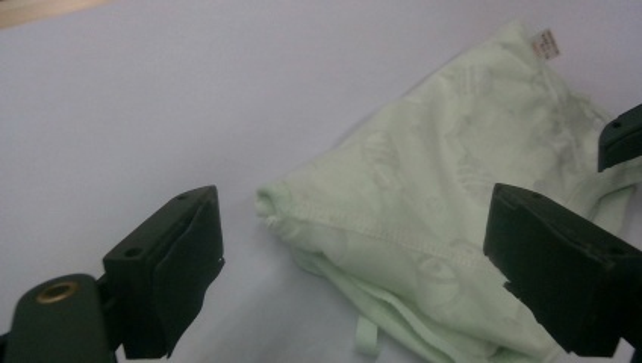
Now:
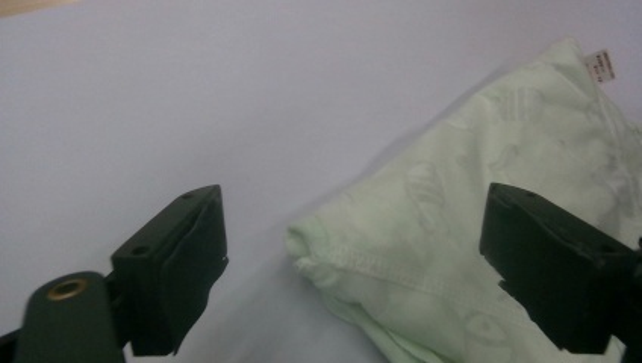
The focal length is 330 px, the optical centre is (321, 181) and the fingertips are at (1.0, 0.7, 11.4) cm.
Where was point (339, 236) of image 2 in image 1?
[301, 194]
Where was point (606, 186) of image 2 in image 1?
[550, 147]
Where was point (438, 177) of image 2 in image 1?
[393, 143]
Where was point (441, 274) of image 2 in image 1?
[395, 223]
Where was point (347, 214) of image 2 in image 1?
[309, 176]
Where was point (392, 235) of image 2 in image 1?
[349, 191]
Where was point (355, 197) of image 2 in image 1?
[317, 164]
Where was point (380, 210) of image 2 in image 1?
[339, 172]
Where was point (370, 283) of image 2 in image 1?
[330, 233]
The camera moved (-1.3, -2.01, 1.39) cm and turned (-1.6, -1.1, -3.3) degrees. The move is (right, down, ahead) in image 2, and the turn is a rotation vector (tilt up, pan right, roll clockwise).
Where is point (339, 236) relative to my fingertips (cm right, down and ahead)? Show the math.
In image 1: (301, 194)
Lens distortion: small
With the camera's turn undone = (301, 194) rotated by (1.6, 1.1, 3.3) degrees = (307, 184)
Shift in y = 184 − 236 = -52 px
Pixels from centre = 184 − 181 = 3 px
Depth = (focal length × move down − pixels from centre × move ahead) / shift = (330 × (-2.01) − 3 × 1.39) / (-52) = (-663.3 − 4.17) / (-52) = -667.47 / (-52) = 12.8 cm
Right of the camera = (x − centre x) × depth / focal length = (339 − 321) × 12.8 / 330 = 0.7 cm
Down from the camera = (y − centre y) × depth / focal length = (236 − 181) × 12.8 / 330 = 2.1 cm
From the fingertips = (right, down, depth) − fingertips = (0.7, 2.1, 12.8) − (1.0, 0.7, 11.4) = (-0.3, 1.4, 1.4) cm
Is that point where the fingertips would close? maybe
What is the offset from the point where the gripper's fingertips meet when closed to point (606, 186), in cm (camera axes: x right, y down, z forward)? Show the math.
In image 1: (550, 147)
Lens distortion: small
With the camera's turn undone = (550, 147) rotated by (1.6, 1.1, 3.3) degrees = (562, 151)
Shift in x = 562 − 606 = -44 px
Pixels from centre = 562 − 321 = 241 px
Depth = (focal length × move right − pixels from centre × move ahead) / shift = (330 × (-1.3) − 241 × 1.39) / (-44) = (-429 − 334.99) / (-44) = -763.99 / (-44) = 17.4 cm
Right of the camera ≈ 15.2 cm
Down from the camera ≈ 0.3 cm
From the fingertips = (right, down, depth) − fingertips = (15.2, 0.3, 17.4) − (1.0, 0.7, 11.4) = (14.2, -0.4, 6.0) cm
Is that point where the fingertips would close? no
